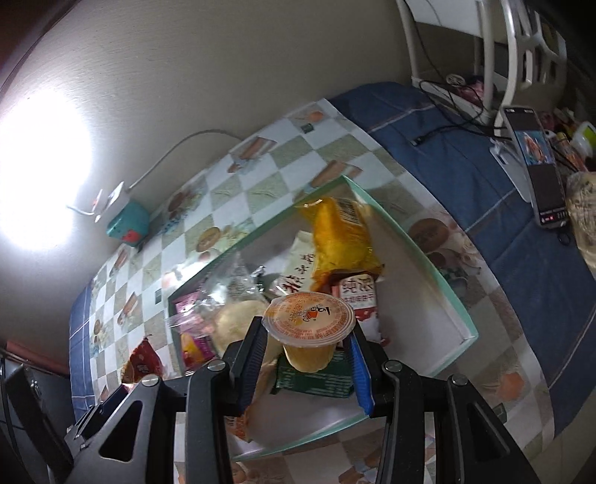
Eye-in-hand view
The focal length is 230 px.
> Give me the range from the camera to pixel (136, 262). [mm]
411 millimetres
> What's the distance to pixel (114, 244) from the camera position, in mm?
466 millimetres
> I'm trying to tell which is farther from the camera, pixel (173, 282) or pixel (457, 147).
pixel (173, 282)
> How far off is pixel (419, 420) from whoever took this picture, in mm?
47 millimetres
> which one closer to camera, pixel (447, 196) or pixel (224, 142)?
pixel (447, 196)
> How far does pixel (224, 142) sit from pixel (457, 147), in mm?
435 millimetres
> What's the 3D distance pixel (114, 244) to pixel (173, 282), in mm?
335 millimetres
